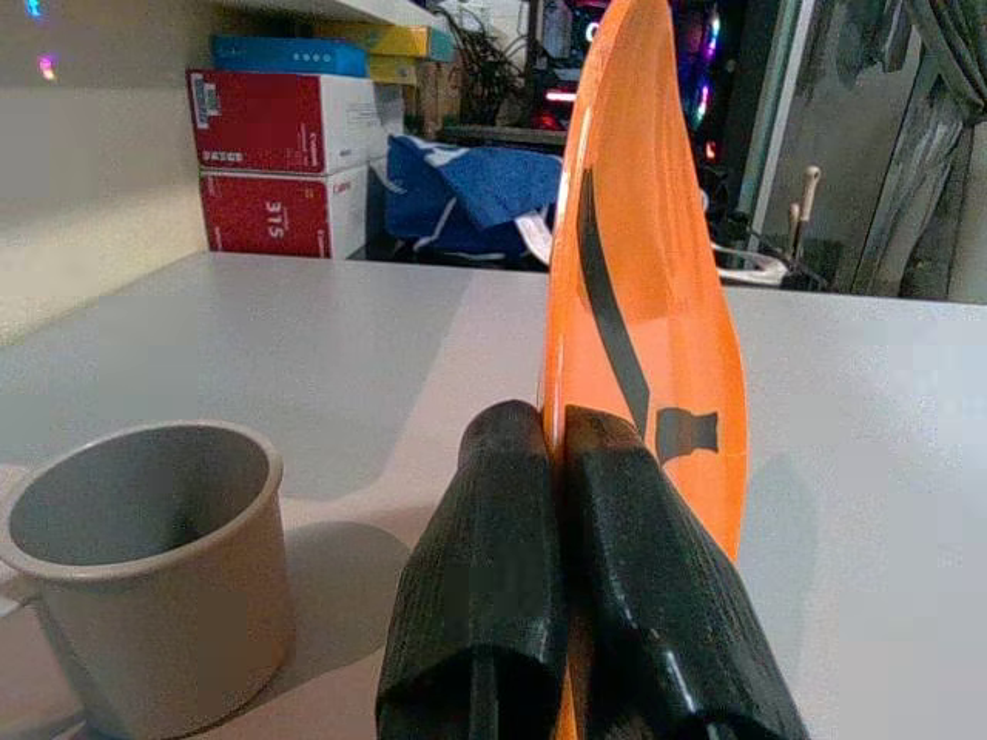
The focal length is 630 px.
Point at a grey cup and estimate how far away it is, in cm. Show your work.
Location: (147, 572)
Opposite edges: (32, 591), (286, 572)
Apparent span = sqrt((286 - 32)^2 + (591 - 572)^2) = 255 px
Real span ≈ 7.6 cm
Depth = focal length * real span / apparent span = 630 * 7.6 / 255 = 18.8 cm
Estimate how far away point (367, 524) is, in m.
0.314
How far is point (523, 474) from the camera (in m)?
0.072
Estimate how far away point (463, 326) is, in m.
0.565
